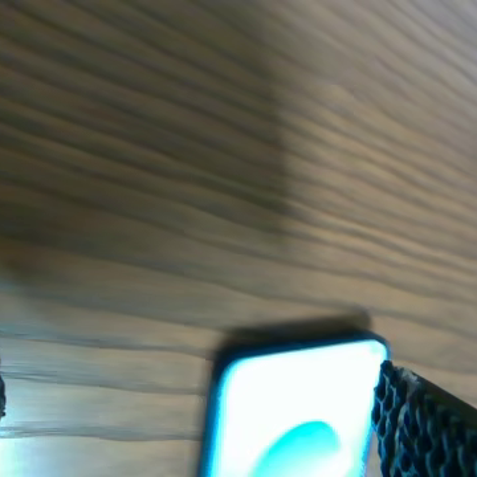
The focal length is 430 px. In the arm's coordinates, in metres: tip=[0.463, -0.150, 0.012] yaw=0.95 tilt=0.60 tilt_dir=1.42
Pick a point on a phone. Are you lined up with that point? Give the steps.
Phone: at (288, 419)
Where the gripper would land if lowered vertically: (139, 351)
Error right in the image ≈ 0.048 m
Error up in the image ≈ -0.033 m
Image right, in the arm's axes = (cos(yaw), sin(yaw)) = (cos(0.95), sin(0.95)) = (0.582, 0.813)
Image up, in the arm's axes = (-sin(yaw), cos(yaw)) = (-0.813, 0.582)
Move = error right · image right + error up · image up = 0.048 · (0.582, 0.813) + (-0.033) · (-0.813, 0.582) = (0.055, 0.020) m
Goal = tip + move = (0.463, -0.150) + (0.055, 0.020) = (0.518, -0.130) m
Distance to move = √(0.055² + 0.020²) = 0.059 m
Lined up (within 0.02 m)? 0.059 ≥ 0.02, so no
